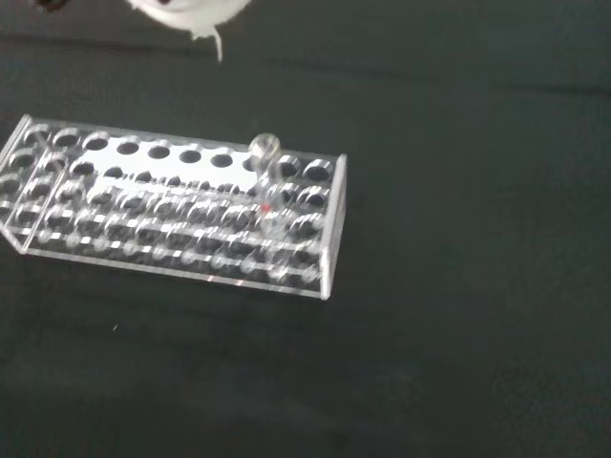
depth at the surface at (147, 74) ... 58.5cm
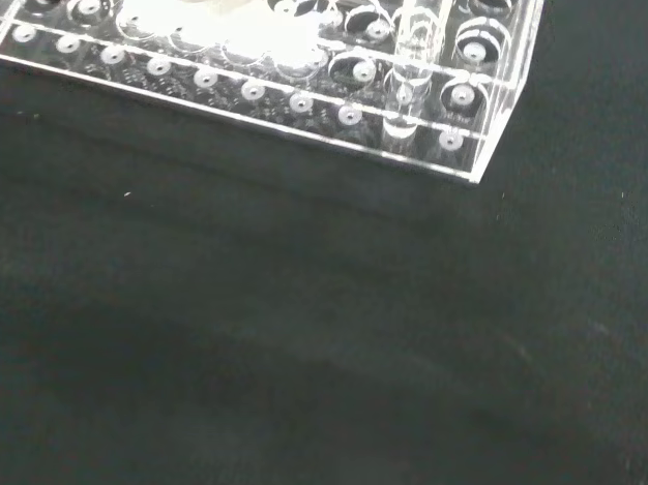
depth at the surface at (100, 55) ... 31.3cm
